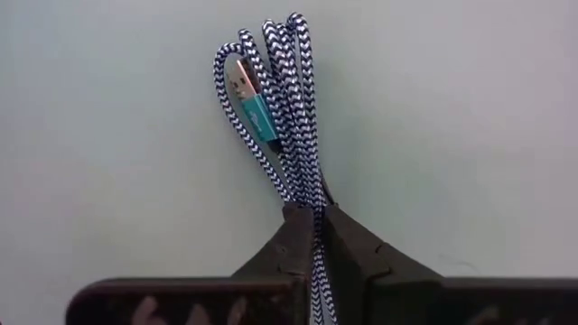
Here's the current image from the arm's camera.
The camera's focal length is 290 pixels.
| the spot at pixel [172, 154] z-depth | 168 millimetres |
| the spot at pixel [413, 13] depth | 133 millimetres |
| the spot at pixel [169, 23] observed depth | 142 millimetres |
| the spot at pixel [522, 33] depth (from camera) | 133 millimetres |
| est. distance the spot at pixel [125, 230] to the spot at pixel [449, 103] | 202 millimetres |
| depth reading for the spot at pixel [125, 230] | 183 millimetres |
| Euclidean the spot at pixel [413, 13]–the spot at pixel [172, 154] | 144 millimetres |
